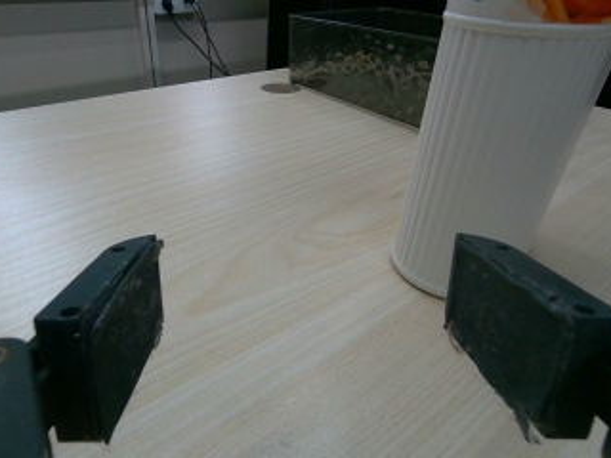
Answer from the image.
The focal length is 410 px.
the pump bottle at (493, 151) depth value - 17.0 cm
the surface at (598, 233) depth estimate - 26.8 cm
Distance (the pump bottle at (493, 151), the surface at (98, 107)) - 37.4 cm
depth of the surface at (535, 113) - 16.0 cm
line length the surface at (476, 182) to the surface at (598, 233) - 14.4 cm
